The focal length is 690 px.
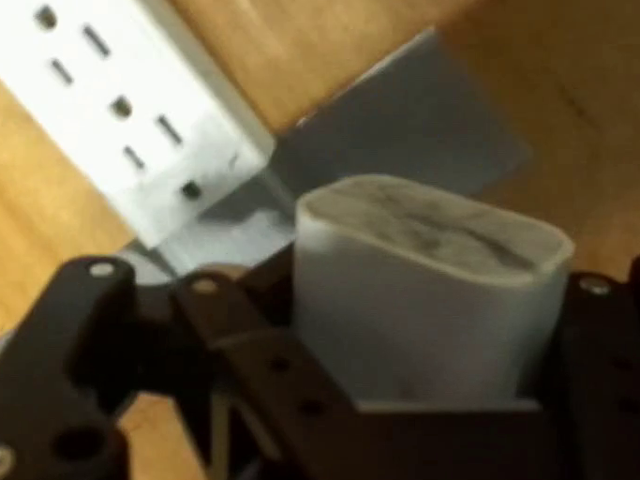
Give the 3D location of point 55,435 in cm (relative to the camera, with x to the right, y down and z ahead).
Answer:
(-3.3, 2.4, 8.2)

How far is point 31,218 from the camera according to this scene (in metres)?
0.219

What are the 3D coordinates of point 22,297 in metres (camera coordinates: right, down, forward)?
(-0.104, 0.020, 0.231)

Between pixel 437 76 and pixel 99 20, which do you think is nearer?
pixel 99 20

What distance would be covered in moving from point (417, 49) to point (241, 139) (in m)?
0.056

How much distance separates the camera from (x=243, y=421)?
0.301 ft

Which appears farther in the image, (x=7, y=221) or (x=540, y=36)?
(x=7, y=221)

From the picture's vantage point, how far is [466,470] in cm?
8.6

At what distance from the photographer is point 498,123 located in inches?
7.89

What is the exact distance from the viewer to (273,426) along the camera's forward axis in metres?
0.082

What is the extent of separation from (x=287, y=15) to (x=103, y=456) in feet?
0.465

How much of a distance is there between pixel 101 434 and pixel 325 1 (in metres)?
0.141

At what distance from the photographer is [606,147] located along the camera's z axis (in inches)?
7.97

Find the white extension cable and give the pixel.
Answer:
(101, 77)

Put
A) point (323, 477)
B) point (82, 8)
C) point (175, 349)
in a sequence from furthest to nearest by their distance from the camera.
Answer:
1. point (82, 8)
2. point (175, 349)
3. point (323, 477)

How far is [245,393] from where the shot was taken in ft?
0.288

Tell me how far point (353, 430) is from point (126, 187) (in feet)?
0.402

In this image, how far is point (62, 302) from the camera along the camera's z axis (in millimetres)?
112
